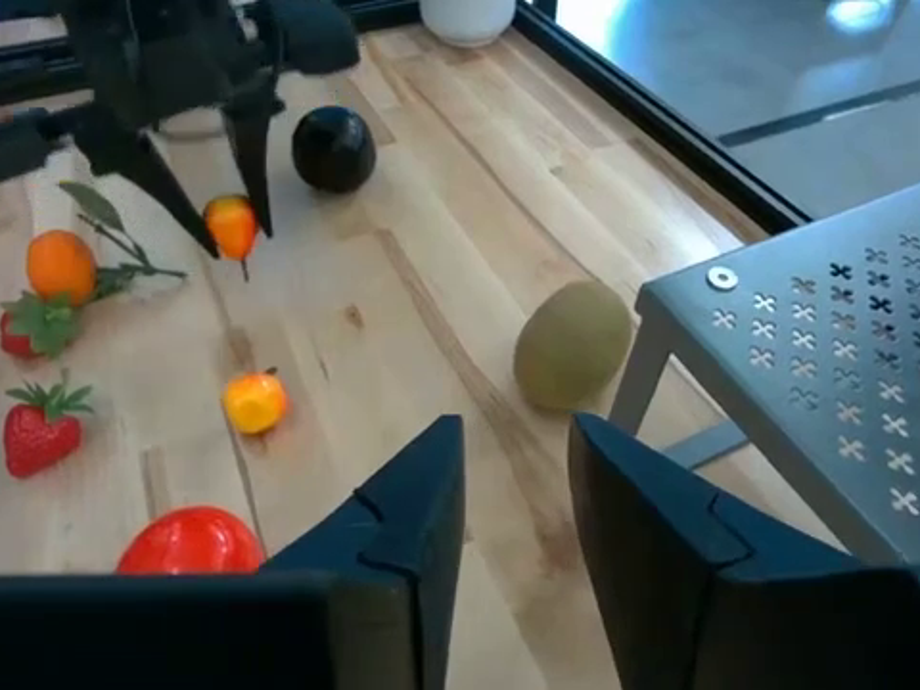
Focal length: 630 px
Between the leaf at x=94, y=206 and the dark plum at x=332, y=148, what's the distance in inches? Format: JSON

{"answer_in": 5.8}

To grasp the dark plum, what opening width is needed in inches? Format: JSON

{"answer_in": 2.2}

how far away is the leaf from the camera in this shot
In inches, please. Format: JSON

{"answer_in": 14.5}

Estimate the distance from the camera to the dark plum. In inches, please. Format: JSON

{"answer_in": 16.5}

